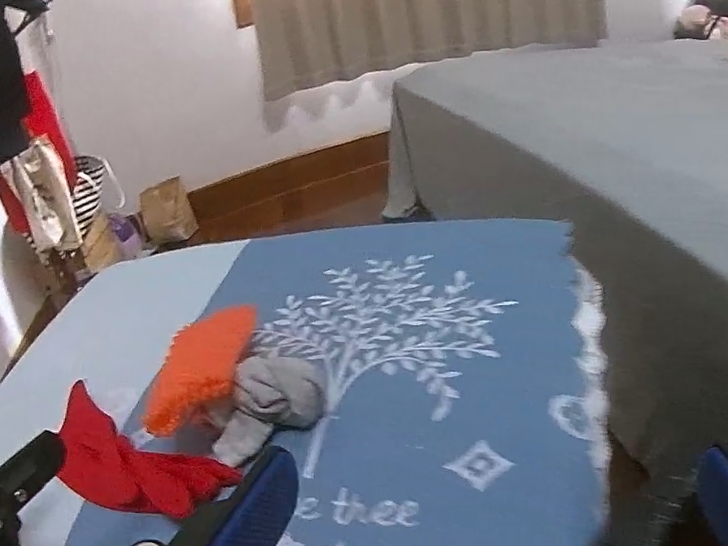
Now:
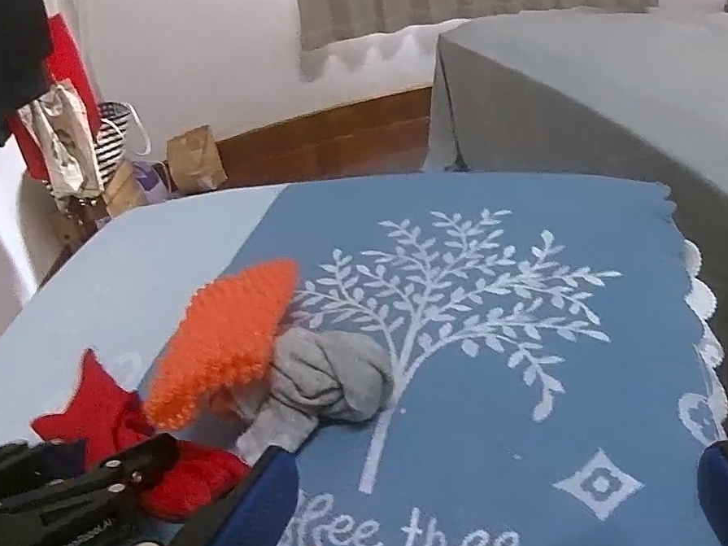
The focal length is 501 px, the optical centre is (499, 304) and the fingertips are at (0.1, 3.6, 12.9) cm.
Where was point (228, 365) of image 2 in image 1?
[203, 385]
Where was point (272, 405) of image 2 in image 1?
[238, 415]
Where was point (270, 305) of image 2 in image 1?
[235, 342]
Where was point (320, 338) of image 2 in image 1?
[271, 362]
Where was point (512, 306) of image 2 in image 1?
[424, 334]
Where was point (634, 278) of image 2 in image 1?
[528, 306]
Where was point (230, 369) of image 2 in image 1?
[204, 388]
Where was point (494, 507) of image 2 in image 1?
[400, 484]
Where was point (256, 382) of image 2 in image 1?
[224, 397]
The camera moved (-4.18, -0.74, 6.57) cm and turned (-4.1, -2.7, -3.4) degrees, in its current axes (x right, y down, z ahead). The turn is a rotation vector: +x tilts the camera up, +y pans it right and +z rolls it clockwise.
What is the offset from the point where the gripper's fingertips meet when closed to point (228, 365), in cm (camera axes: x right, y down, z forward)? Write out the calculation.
In image 1: (203, 385)
Lens distortion: too large to triangulate
Depth by eye: about 17.0 cm
Right of the camera: about -10.3 cm
Down from the camera: about 2.3 cm
Offset = (right, down, depth) - fingertips = (-10.3, 2.3, 17.0) - (0.1, 3.6, 12.9) = (-10.4, -1.3, 4.1) cm
Would closing now pinch that exact spot? no
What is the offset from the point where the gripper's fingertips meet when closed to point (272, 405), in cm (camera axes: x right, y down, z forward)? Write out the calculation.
In image 1: (238, 415)
Lens distortion: too large to triangulate
Depth by eye: about 19.6 cm
Right of the camera: about -9.7 cm
Down from the camera: about 4.3 cm
Offset = (right, down, depth) - fingertips = (-9.7, 4.3, 19.6) - (0.1, 3.6, 12.9) = (-9.8, 0.7, 6.7) cm
Would closing now pinch that exact spot? no
